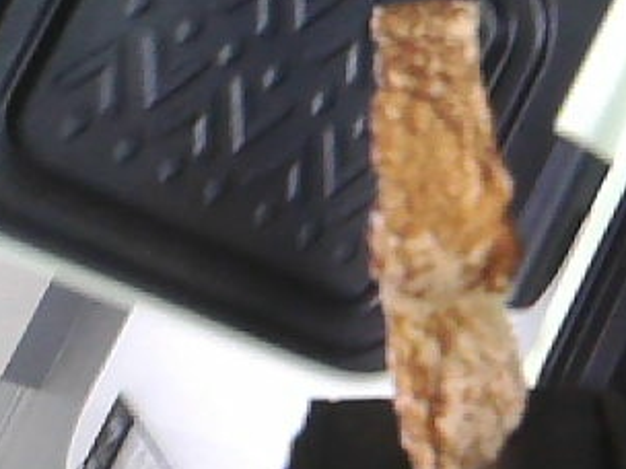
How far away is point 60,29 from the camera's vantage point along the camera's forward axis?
0.805 feet

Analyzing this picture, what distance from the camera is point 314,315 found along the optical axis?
0.27 meters

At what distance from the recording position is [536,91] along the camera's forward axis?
27.9 centimetres

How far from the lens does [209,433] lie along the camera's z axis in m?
0.55

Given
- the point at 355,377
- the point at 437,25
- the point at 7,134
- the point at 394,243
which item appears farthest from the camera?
the point at 355,377

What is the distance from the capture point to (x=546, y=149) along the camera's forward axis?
0.28 m

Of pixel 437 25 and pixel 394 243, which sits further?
pixel 437 25

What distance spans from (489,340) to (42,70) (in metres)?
0.17

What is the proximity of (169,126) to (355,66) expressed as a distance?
0.166 feet

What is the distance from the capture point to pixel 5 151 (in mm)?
245

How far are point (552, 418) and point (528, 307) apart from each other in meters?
0.18

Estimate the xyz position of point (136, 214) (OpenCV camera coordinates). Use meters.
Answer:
(-0.043, -0.005, 0.257)

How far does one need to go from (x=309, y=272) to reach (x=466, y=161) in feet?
0.53

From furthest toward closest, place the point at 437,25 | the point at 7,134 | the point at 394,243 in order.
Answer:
the point at 7,134 → the point at 437,25 → the point at 394,243

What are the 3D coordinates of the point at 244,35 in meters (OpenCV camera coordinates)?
(-0.017, -0.050, 0.259)

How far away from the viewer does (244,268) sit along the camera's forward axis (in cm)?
26.6

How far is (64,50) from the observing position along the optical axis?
247mm

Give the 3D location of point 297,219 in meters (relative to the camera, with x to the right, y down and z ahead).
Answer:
(-0.004, -0.004, 0.269)

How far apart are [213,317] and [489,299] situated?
6.28 inches

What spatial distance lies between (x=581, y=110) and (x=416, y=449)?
0.639 feet

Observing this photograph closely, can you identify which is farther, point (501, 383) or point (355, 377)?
point (355, 377)

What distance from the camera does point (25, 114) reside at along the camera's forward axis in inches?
9.71

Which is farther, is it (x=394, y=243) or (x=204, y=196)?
(x=204, y=196)
